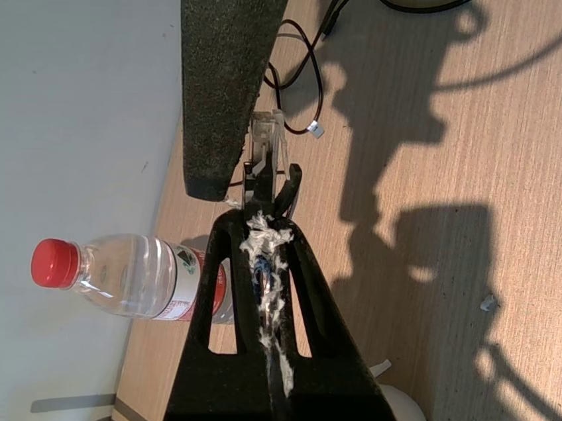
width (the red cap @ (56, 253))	0.03 m
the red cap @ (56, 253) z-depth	0.28 m
